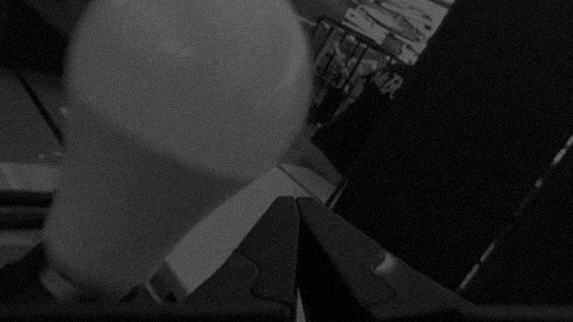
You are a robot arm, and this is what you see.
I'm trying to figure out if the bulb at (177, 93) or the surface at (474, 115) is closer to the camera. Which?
the bulb at (177, 93)

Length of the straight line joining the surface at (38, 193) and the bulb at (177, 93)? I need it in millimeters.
roughly 684 mm

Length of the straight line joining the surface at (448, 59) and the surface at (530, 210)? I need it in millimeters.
roughly 479 mm

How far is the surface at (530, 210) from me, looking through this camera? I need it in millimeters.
roughly 1104 mm

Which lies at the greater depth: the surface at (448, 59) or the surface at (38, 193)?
the surface at (448, 59)

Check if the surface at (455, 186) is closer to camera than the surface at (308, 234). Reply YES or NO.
NO

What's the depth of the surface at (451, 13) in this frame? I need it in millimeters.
roughly 1334 mm

